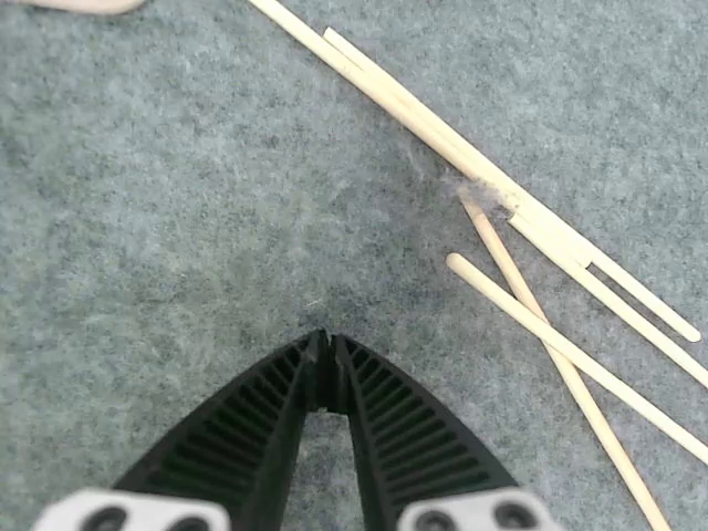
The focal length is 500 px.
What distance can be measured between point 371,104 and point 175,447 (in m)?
0.135

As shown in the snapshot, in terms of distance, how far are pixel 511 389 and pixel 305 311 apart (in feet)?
0.262

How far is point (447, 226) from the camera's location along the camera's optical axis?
182 mm

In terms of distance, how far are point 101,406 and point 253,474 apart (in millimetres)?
69

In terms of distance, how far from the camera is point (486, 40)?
20.7 cm

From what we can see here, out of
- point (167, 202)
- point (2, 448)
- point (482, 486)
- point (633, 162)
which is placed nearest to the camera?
point (482, 486)

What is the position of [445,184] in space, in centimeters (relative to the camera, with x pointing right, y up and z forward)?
(3.0, 3.0, 18.5)

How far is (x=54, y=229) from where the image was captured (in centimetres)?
13.8

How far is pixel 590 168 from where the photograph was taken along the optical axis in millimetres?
213

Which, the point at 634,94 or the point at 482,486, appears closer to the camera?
the point at 482,486

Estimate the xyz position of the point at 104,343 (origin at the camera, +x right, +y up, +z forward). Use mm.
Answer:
(-71, -21, 136)

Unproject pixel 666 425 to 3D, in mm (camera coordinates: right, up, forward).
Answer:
(119, -63, 197)

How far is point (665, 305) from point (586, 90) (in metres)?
0.099

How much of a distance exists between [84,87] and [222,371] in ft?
0.307

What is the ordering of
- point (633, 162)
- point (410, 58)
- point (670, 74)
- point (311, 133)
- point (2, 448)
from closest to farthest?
1. point (2, 448)
2. point (311, 133)
3. point (410, 58)
4. point (633, 162)
5. point (670, 74)

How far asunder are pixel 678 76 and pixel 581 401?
17.5 cm

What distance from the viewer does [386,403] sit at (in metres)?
0.106

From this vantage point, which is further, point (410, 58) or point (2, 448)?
point (410, 58)

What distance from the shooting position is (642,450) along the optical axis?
7.57 inches

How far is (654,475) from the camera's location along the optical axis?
0.629 ft

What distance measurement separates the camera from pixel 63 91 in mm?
146

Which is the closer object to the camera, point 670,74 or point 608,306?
point 608,306

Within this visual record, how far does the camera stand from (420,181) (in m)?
0.182
